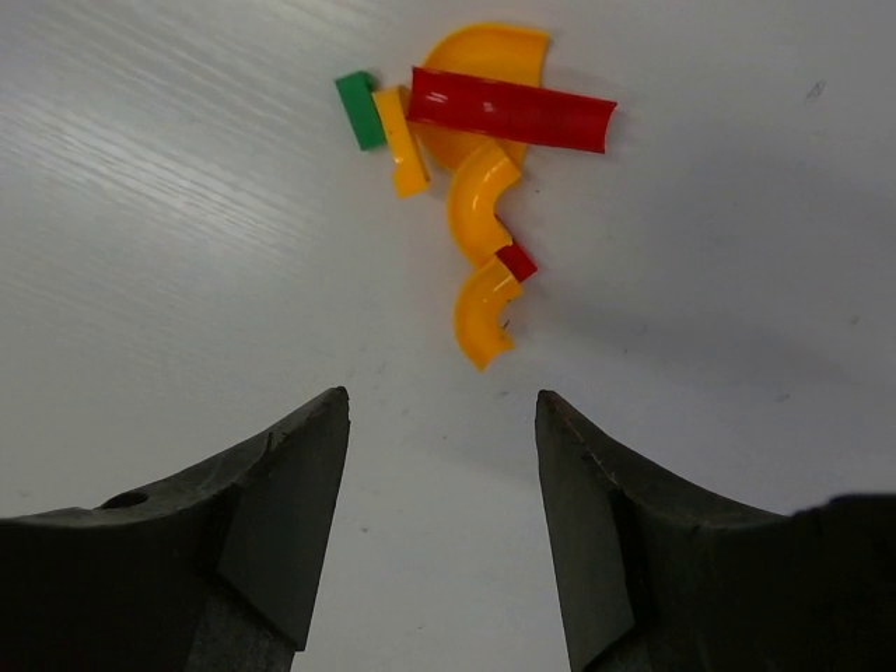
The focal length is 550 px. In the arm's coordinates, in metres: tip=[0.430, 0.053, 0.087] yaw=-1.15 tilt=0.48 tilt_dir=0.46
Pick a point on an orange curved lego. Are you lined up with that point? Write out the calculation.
Orange curved lego: pixel (493, 286)
Where the gripper would land: (449, 323)
Error right in the image: about 0.015 m
Error up in the image: about 0.015 m
Image right, in the arm's axes = (cos(yaw), sin(yaw)) = (cos(-1.15), sin(-1.15)) = (0.408, -0.913)
Image up, in the arm's axes = (-sin(yaw), cos(yaw)) = (0.913, 0.408)
Move = error right * image right + error up * image up = 0.015 * (0.408, -0.913) + 0.015 * (0.913, 0.408) = (0.020, -0.008) m
Goal = tip + move = (0.430, 0.053) + (0.020, -0.008) = (0.450, 0.045) m
Distance to move = sqrt(0.020^2 + (-0.008)^2) = 0.022 m
Lined up (within 0.02 m)? 0.022 >= 0.02, so no
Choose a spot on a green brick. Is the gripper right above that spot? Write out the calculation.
Green brick: pixel (356, 87)
Where the gripper would land: (449, 323)
Error right in the image: about -0.029 m
Error up in the image: about 0.079 m
Image right, in the arm's axes = (cos(yaw), sin(yaw)) = (cos(-1.15), sin(-1.15)) = (0.408, -0.913)
Image up, in the arm's axes = (-sin(yaw), cos(yaw)) = (0.913, 0.408)
Move = error right * image right + error up * image up = -0.029 * (0.408, -0.913) + 0.079 * (0.913, 0.408) = (0.060, 0.059) m
Goal = tip + move = (0.430, 0.053) + (0.060, 0.059) = (0.490, 0.112) m
Distance to move = sqrt(0.060^2 + 0.059^2) = 0.084 m
Lined up (within 0.02 m)? 0.084 >= 0.02, so no
